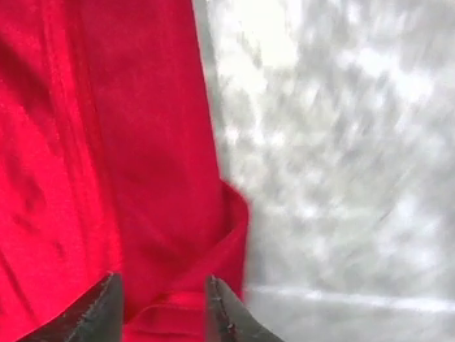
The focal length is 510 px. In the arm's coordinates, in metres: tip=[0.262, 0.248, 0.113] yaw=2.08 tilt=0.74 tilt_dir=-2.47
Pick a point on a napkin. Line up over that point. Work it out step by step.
Napkin: at (182, 294)
Spot straight below the gripper: (200, 234)
Error right in the picture ≈ -0.008 m
Error up in the picture ≈ -0.029 m
Picture right, in the arm's axes = (cos(yaw), sin(yaw)) = (cos(2.08), sin(2.08)) = (-0.487, 0.873)
Picture up, in the arm's axes = (-sin(yaw), cos(yaw)) = (-0.873, -0.487)
Move = error right · picture right + error up · picture up = -0.008 · (-0.487, 0.873) + (-0.029) · (-0.873, -0.487) = (0.029, 0.007) m
Target = tip + move = (0.262, 0.248) + (0.029, 0.007) = (0.291, 0.255) m
Length of the move = √(0.029² + 0.007²) = 0.030 m
Lined up before the move (within 0.02 m)? 0.030 ≥ 0.02, so no
